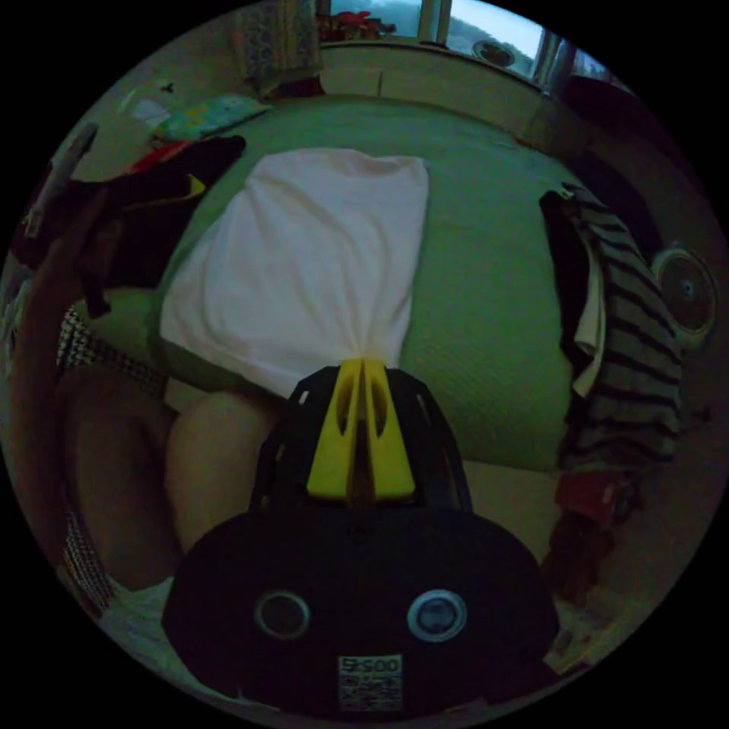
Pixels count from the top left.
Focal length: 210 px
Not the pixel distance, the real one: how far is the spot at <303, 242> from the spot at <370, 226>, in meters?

0.101 m

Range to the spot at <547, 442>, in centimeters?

24.6 cm

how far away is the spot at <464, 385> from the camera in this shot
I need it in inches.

9.7 in

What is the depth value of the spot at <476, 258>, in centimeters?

28.8 cm

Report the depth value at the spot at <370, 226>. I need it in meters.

0.285 m

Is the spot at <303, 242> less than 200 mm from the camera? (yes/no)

no

